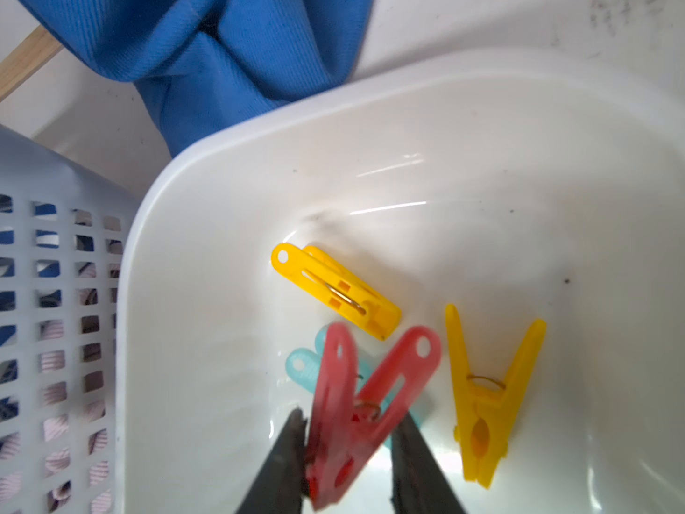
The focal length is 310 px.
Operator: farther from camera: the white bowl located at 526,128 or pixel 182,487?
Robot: pixel 182,487
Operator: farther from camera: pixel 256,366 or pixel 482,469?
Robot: pixel 256,366
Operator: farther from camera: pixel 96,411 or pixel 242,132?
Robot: pixel 96,411
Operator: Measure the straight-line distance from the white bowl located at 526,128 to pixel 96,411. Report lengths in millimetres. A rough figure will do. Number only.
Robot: 165
